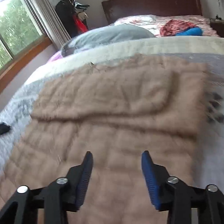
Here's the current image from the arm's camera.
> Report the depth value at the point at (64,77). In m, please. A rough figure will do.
0.49 m
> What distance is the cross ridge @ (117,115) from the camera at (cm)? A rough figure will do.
28 cm
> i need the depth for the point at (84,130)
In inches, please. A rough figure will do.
11 in
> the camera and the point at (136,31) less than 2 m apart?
yes
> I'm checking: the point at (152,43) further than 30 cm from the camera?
yes
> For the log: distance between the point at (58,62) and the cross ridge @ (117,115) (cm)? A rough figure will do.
66 cm
